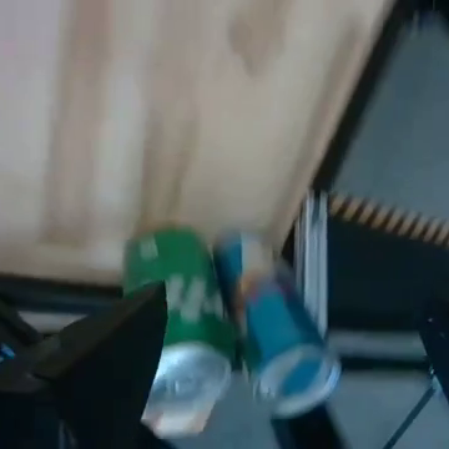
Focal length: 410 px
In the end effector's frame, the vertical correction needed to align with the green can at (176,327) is 7.3 centimetres down.
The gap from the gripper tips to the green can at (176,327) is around 13.2 centimetres.
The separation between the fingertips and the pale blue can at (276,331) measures 13.3 centimetres.
